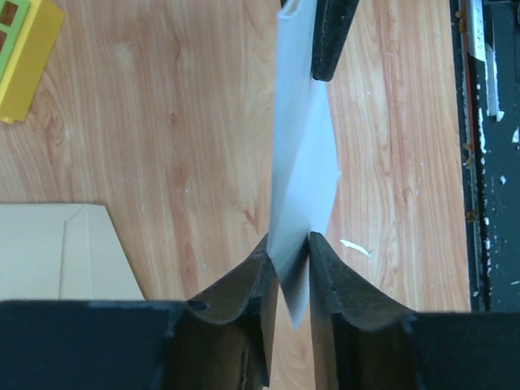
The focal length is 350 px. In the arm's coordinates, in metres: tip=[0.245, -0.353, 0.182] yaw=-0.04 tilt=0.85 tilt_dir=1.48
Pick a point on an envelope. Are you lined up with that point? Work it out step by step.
Envelope: pixel (36, 251)
Where the gripper would land, going straight down: (293, 239)
Error right in the image ~ -0.212 m
Error up in the image ~ -0.037 m
Image right, in the arm's axes = (cos(yaw), sin(yaw)) = (cos(-0.04), sin(-0.04)) = (0.999, -0.040)
Image up, in the arm's axes = (-sin(yaw), cos(yaw)) = (0.040, 0.999)
Move = error right * image right + error up * image up = -0.212 * (0.999, -0.040) + (-0.037) * (0.040, 0.999) = (-0.213, -0.028) m
New position = tip + move = (0.245, -0.353) + (-0.213, -0.028) = (0.032, -0.381) m
Length of the move = sqrt((-0.213)**2 + (-0.028)**2) = 0.215 m
Lined up (within 0.02 m)? 0.215 >= 0.02, so no
